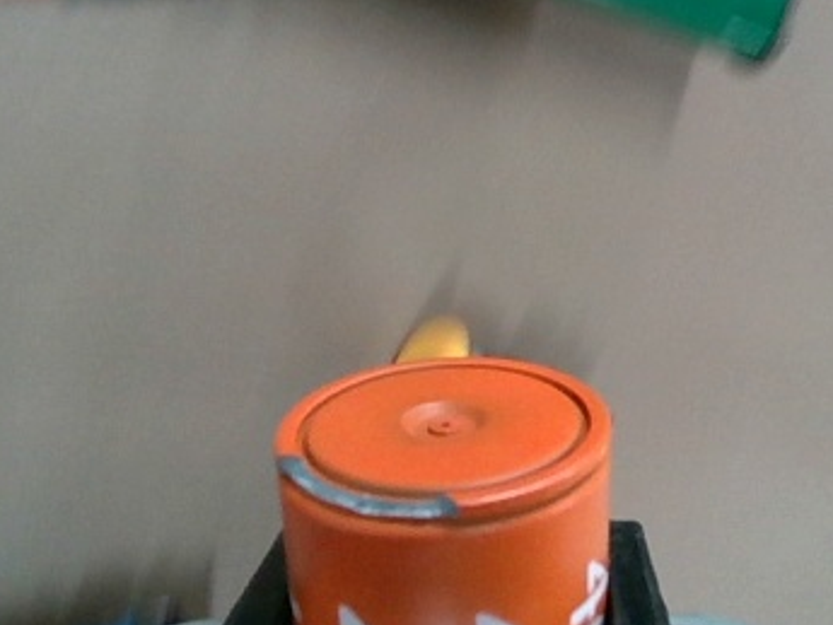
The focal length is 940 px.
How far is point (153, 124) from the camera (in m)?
0.280
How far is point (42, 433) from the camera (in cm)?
28.2
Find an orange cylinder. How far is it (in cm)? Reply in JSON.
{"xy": [443, 486], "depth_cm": 11.3}
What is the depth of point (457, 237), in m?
0.334
